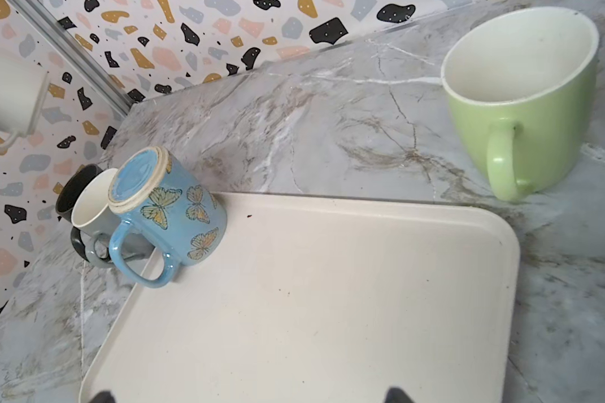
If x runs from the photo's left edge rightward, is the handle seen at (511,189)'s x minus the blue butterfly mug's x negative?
no
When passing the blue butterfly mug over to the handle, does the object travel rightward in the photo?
yes
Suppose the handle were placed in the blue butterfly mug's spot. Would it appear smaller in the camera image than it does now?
yes
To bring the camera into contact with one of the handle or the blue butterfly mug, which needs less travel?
the handle
